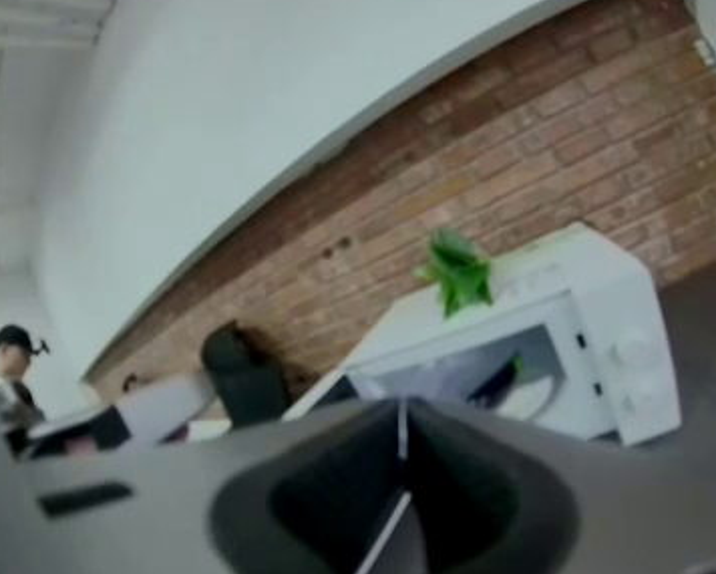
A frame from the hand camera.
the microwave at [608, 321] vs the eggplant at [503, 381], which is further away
The eggplant
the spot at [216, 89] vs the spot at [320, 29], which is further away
The spot at [216, 89]
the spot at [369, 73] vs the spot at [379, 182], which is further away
The spot at [379, 182]
